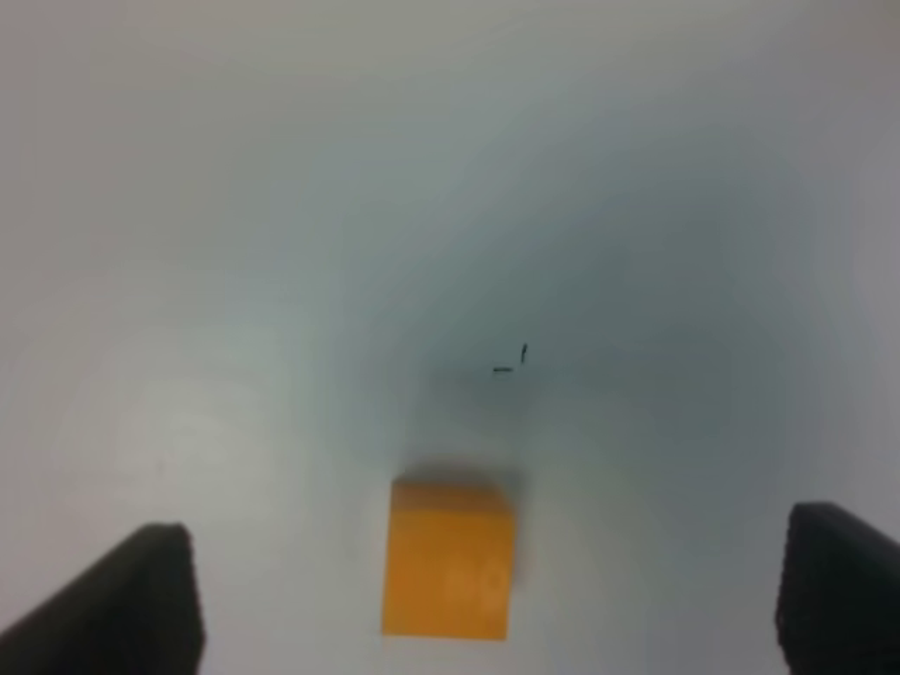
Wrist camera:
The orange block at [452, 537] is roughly 1.6 inches across.
